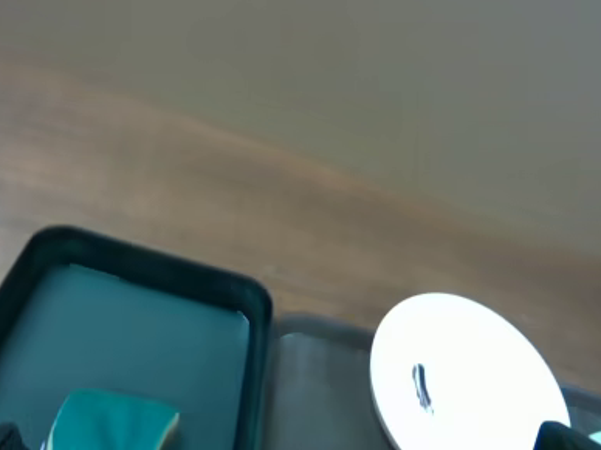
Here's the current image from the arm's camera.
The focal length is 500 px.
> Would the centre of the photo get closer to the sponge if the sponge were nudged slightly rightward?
Yes
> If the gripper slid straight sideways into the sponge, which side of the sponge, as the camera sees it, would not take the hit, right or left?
Left
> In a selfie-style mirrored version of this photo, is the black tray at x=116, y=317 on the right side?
Yes
